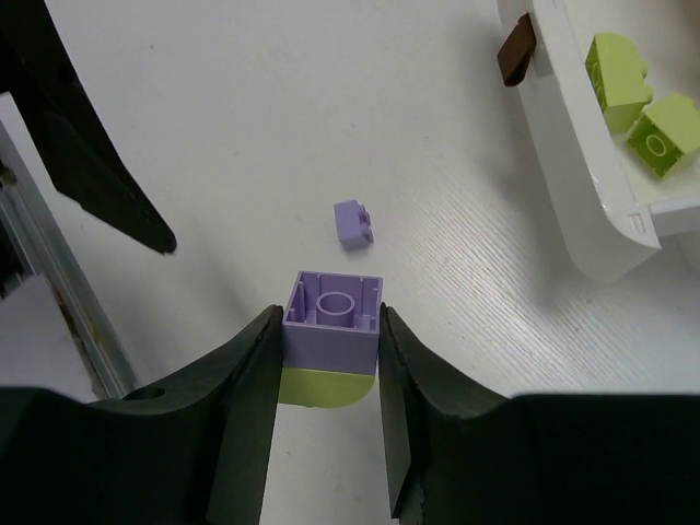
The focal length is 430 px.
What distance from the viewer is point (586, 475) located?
30 millimetres

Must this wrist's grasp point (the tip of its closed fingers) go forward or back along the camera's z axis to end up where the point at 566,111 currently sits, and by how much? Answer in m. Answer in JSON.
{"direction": "forward", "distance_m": 0.052}

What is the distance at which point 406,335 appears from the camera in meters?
0.115

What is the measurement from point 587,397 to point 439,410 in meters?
0.030

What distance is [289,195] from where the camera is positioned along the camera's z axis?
40.2 centimetres

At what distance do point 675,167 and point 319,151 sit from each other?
0.275m

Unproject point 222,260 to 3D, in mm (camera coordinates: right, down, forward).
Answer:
(-121, -8, 404)

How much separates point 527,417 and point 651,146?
0.861 ft

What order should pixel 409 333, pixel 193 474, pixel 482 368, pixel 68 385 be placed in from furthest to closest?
1. pixel 68 385
2. pixel 482 368
3. pixel 409 333
4. pixel 193 474

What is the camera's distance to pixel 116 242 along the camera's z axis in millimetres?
444

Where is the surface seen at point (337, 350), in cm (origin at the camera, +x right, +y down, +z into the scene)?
(-0.4, 2.7, 14.0)

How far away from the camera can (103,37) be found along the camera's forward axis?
52.7 centimetres

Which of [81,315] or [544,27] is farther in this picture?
[81,315]

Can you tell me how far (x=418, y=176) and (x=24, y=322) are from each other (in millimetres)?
429

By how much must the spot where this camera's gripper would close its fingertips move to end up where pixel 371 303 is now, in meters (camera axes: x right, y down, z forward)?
(0.014, -0.004, 0.004)

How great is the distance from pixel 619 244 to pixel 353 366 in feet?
0.445

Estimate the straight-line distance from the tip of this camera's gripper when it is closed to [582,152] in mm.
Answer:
139

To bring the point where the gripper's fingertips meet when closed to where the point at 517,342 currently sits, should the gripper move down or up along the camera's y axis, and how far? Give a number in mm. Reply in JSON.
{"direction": "down", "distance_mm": 39}

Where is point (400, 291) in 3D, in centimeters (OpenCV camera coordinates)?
(4.1, 1.8, 35.2)

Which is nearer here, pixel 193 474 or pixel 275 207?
pixel 193 474

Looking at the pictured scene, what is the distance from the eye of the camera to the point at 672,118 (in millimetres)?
218

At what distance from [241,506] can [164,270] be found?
1.219 feet

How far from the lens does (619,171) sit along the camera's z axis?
187 mm

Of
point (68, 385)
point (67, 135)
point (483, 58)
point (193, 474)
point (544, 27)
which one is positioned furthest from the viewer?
point (68, 385)

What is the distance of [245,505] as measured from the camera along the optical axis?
90mm

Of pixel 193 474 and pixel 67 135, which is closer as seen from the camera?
pixel 193 474

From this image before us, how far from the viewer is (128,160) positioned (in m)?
0.466
